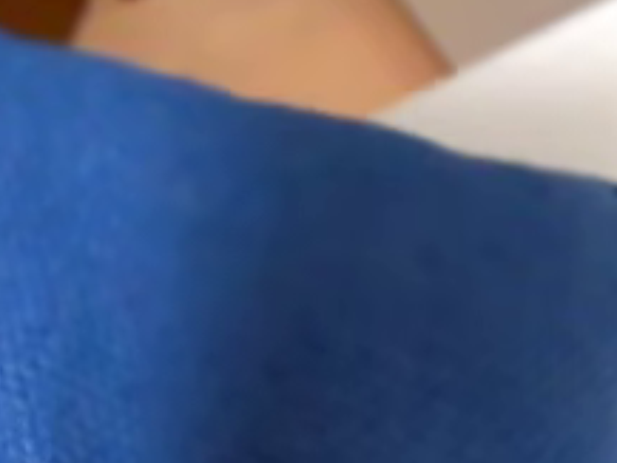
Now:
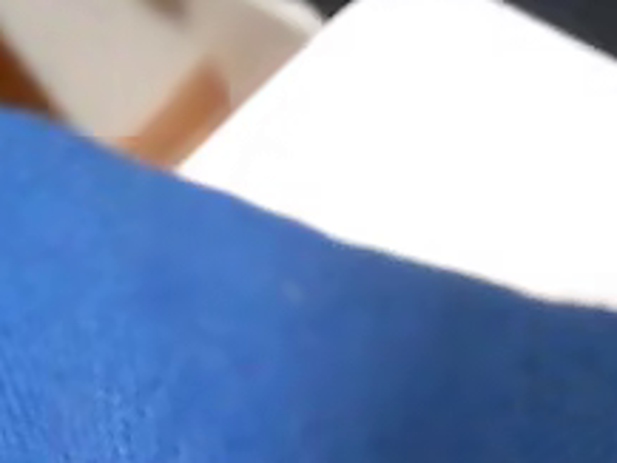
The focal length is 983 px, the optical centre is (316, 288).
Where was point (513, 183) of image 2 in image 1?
out of view
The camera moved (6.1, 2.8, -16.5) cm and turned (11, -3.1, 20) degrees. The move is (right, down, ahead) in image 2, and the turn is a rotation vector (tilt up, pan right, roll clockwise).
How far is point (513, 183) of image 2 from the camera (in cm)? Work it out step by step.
Match in image 1: out of view, so can't triangulate
Estimated depth: about 25.3 cm
